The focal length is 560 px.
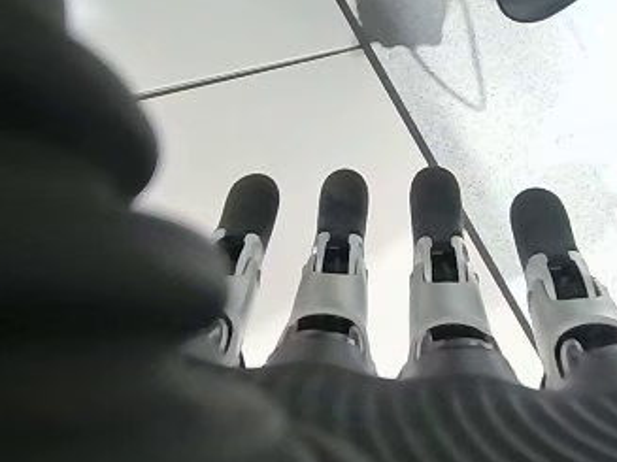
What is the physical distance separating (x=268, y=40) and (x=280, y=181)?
109 mm

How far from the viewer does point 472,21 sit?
1.650 ft

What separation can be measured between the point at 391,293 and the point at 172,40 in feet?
0.614

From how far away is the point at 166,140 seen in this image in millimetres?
243

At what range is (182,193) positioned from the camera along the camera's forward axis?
0.781ft

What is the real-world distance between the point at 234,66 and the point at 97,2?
0.270ft

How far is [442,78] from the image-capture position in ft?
1.723

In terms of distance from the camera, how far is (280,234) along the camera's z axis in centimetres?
27.9

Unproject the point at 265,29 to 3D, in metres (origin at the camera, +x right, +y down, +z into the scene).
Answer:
(-0.028, -0.128, 0.351)

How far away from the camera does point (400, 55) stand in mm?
527

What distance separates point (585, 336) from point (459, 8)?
482 millimetres

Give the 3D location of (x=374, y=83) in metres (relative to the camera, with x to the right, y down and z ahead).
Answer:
(0.055, -0.125, 0.463)

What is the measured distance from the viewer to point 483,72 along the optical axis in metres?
0.514

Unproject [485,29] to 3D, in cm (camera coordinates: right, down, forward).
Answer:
(16.4, -18.8, 50.2)

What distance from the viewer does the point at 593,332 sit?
87 millimetres

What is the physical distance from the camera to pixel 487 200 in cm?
54.6
